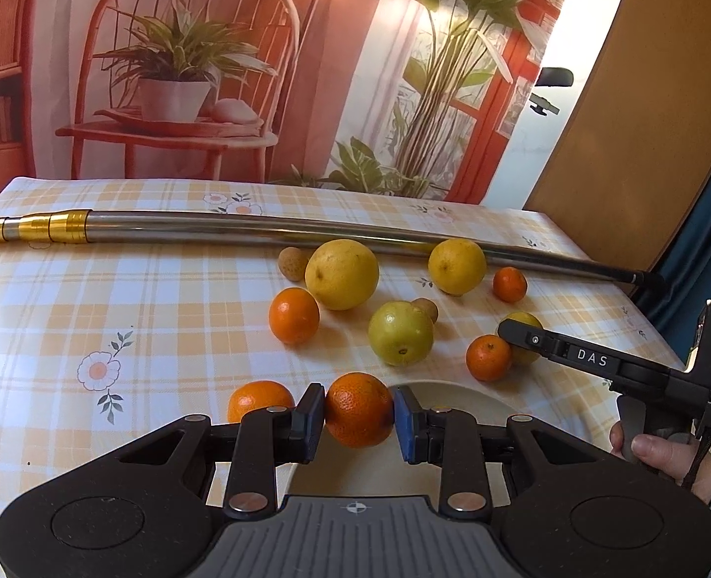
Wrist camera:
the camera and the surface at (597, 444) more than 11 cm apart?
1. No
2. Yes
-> 2.
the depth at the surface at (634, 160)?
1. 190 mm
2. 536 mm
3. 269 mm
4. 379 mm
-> 2.
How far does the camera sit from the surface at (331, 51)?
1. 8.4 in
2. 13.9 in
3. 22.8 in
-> 3.
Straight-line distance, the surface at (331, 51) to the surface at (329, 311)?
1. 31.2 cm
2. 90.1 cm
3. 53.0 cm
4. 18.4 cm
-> 3.
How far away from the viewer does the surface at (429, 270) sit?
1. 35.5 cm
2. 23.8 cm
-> 1.
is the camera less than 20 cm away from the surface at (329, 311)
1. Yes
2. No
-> 2.
